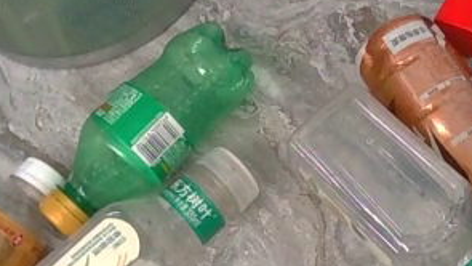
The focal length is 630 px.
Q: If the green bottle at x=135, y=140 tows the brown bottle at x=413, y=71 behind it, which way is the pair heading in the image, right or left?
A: left
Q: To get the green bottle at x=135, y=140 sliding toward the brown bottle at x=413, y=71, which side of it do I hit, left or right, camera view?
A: left
